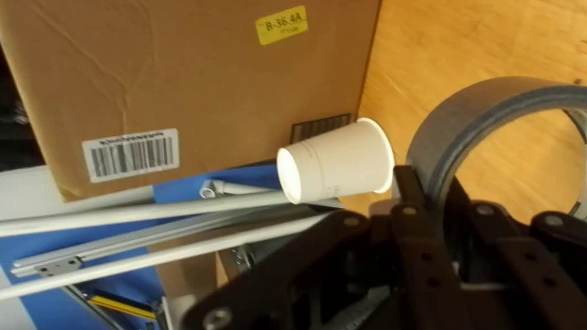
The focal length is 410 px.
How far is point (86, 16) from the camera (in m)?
0.289
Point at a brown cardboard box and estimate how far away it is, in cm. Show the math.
Pixel: (185, 37)
Edge pixels: (10, 65), (365, 65)
Size in the image = 365 - 10 = 355 px
Physical size: about 30.6 cm
Depth = focal length * physical size / size in the image = 410 * 30.6 / 355 = 35.3 cm
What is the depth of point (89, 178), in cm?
36.6
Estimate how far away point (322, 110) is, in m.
0.467
